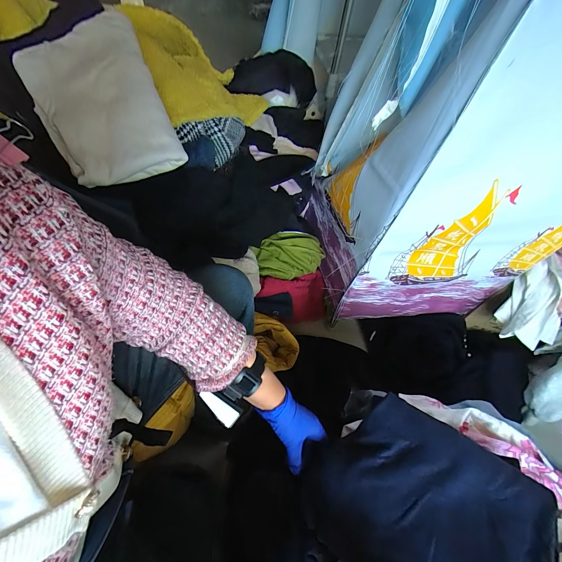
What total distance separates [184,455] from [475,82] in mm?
880

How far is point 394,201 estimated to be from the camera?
20.50 inches

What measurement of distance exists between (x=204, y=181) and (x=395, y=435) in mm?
637

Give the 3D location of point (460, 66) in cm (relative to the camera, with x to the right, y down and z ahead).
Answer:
(23.3, -27.9, 36.9)

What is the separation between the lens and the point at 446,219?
538 mm

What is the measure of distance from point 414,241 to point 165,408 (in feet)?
2.035

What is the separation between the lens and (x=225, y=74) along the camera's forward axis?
2.890 feet

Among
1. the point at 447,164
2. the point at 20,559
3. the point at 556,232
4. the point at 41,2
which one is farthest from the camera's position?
the point at 41,2

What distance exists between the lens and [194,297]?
1.172 ft

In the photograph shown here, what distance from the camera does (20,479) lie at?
7.21 inches

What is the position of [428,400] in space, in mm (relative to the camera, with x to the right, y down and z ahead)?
(266, 215, 510)

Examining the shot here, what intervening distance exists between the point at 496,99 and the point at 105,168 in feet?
2.056

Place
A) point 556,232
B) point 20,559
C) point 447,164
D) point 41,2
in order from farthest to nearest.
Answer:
point 41,2
point 556,232
point 447,164
point 20,559

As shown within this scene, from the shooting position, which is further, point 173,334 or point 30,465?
point 173,334

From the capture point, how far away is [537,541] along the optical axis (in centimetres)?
33.2

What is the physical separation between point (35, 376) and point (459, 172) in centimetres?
58.2

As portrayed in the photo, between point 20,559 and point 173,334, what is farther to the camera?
point 173,334

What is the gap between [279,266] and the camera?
2.750ft

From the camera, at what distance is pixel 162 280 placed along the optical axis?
0.317 metres

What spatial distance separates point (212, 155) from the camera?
0.733 meters

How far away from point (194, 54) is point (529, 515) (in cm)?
122.9

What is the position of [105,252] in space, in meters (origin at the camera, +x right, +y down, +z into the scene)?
(-0.156, -0.025, 0.253)

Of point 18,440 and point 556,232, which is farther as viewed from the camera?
point 556,232
